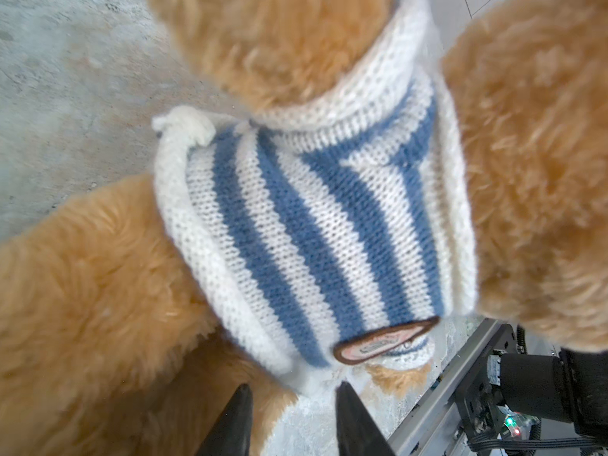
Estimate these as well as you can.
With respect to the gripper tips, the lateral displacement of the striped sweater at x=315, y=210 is 0.7 cm right.
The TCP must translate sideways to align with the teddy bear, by 6.5 cm right.
